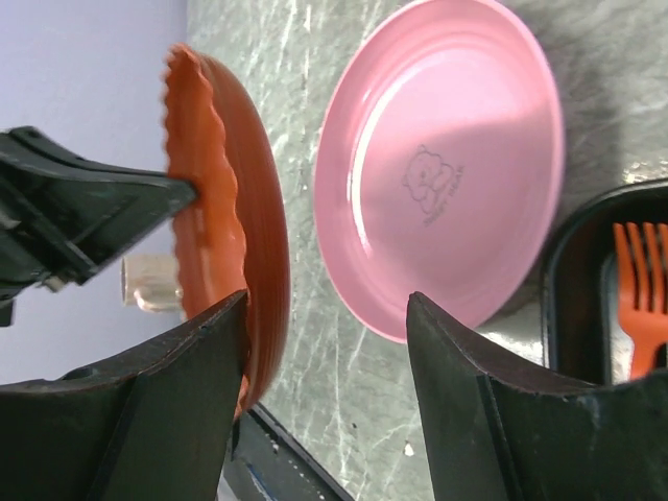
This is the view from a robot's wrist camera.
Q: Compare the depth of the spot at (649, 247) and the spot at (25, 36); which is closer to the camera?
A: The spot at (649, 247).
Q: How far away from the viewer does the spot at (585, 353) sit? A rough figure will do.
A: About 17 cm.
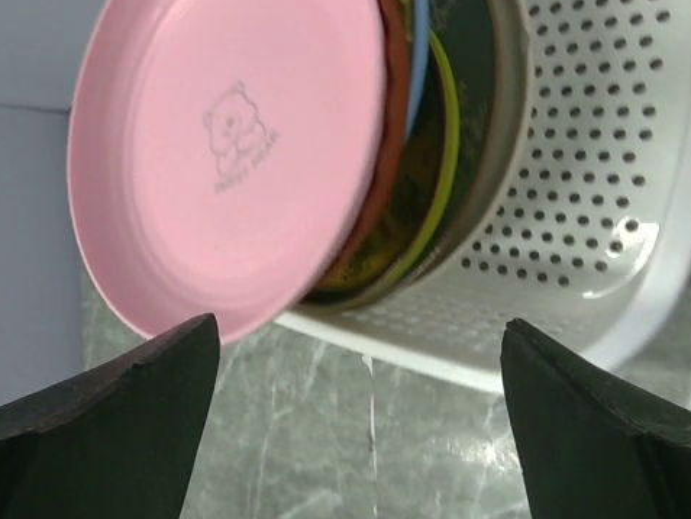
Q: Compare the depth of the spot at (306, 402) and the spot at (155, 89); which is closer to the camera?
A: The spot at (155, 89).
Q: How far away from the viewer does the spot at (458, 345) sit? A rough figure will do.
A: About 25 cm.
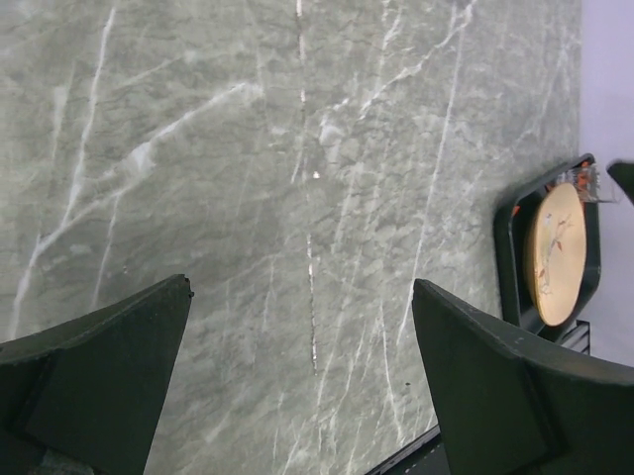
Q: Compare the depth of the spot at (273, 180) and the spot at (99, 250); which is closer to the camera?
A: The spot at (99, 250).
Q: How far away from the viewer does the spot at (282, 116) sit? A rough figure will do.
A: About 26 cm.
